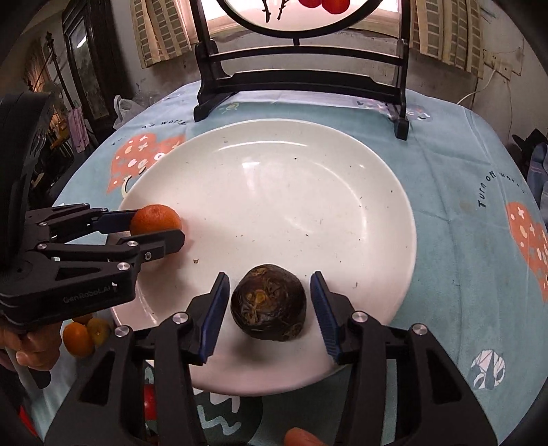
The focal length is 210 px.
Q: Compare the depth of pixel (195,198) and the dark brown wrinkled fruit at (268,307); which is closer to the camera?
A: The dark brown wrinkled fruit at (268,307).
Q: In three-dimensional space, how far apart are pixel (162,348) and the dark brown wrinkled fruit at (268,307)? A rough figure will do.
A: ~62 millimetres.
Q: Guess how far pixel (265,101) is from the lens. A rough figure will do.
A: ~337 millimetres.
